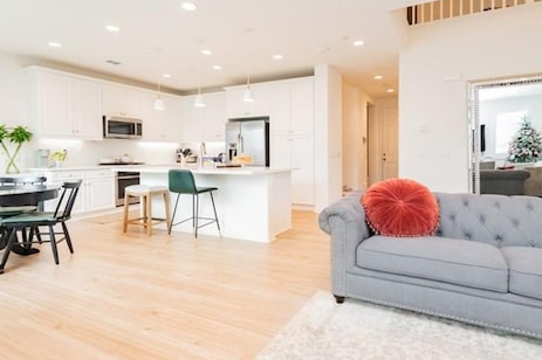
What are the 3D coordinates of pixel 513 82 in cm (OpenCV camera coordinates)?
(322, -130, 376)

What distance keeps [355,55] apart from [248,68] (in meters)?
2.01

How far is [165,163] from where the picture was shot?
7696mm

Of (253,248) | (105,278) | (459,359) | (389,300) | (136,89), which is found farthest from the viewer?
(136,89)

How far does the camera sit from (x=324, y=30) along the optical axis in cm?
381

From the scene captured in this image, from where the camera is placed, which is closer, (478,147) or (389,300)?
(389,300)

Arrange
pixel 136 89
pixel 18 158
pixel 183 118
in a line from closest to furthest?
1. pixel 18 158
2. pixel 136 89
3. pixel 183 118

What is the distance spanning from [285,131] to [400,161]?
89.5 inches

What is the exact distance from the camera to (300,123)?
18.9 feet

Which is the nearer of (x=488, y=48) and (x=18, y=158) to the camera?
(x=488, y=48)

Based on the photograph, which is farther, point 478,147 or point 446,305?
point 478,147

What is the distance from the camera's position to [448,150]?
14.0 feet

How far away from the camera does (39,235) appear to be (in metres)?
3.69

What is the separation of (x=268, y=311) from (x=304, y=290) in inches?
16.9

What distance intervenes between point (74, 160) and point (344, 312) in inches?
223

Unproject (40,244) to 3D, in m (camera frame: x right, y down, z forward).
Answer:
(-2.83, 0.77, 4.10)

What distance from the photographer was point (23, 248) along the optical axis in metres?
3.75

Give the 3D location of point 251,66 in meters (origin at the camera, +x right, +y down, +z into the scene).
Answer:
(-0.35, -2.13, 5.56)

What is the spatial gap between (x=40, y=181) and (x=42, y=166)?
181 centimetres

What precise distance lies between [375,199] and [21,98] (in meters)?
5.74

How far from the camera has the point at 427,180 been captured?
4459 millimetres

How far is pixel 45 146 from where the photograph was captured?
5.49 meters

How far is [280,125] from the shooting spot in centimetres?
599
